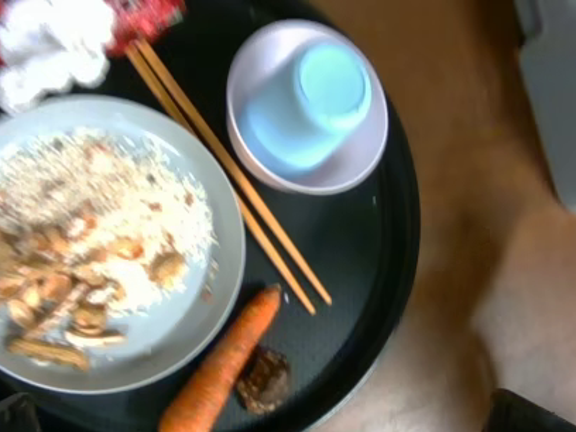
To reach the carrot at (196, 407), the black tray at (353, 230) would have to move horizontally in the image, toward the left.
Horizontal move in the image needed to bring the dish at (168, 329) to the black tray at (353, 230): right.
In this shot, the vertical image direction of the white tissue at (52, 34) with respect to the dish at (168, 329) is up.
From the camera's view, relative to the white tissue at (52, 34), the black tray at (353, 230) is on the right.
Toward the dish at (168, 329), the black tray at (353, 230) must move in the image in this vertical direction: down.
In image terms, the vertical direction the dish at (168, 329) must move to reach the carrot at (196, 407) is down.
